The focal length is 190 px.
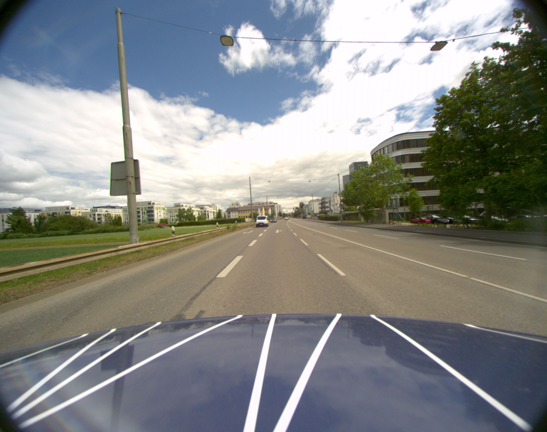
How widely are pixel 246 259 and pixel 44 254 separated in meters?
28.7

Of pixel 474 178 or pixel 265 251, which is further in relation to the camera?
pixel 474 178

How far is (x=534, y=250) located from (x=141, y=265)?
15.3 metres

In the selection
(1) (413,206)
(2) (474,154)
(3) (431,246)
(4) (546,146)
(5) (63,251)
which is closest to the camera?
(3) (431,246)

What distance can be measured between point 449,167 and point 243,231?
2156cm

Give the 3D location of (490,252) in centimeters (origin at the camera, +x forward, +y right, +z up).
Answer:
(781, 880, -139)

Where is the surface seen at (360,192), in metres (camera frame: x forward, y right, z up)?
(28.60, 12.86, 3.77)

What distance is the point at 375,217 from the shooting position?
33888mm

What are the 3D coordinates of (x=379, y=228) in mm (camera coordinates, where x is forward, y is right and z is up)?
(20864, 11412, -1085)

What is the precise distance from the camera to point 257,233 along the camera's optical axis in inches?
831

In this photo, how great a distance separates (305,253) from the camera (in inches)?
347

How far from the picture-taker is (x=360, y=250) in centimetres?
910

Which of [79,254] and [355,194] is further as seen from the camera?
[355,194]

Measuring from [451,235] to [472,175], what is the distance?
30.5 ft

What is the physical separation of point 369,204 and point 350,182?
503 cm

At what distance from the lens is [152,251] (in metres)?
8.49

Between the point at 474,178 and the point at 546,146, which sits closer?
the point at 546,146

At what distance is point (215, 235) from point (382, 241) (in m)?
12.7

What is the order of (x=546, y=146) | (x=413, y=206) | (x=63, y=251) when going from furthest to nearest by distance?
(x=413, y=206) > (x=63, y=251) > (x=546, y=146)

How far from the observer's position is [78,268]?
5.58m

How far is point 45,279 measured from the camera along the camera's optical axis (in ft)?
15.6

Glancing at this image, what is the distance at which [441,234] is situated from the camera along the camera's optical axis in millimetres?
13062

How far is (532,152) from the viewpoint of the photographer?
1308 cm
